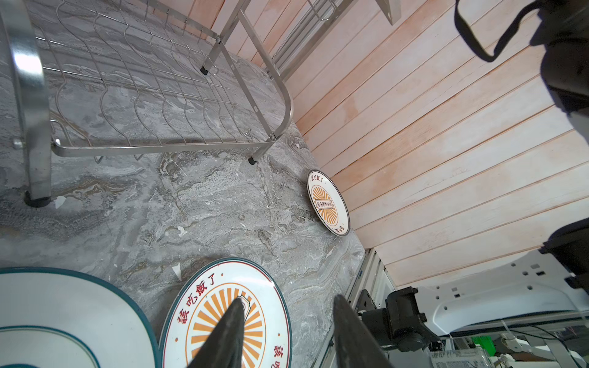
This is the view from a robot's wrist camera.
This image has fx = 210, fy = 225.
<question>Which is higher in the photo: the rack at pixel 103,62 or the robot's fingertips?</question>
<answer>The rack at pixel 103,62.</answer>
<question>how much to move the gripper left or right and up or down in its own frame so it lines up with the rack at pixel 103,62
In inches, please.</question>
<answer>10.6 inches to the left, 4.2 inches up.</answer>
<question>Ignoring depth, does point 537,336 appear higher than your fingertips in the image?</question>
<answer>No.</answer>
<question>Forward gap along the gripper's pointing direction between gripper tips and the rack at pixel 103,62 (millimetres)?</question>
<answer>282 millimetres.</answer>
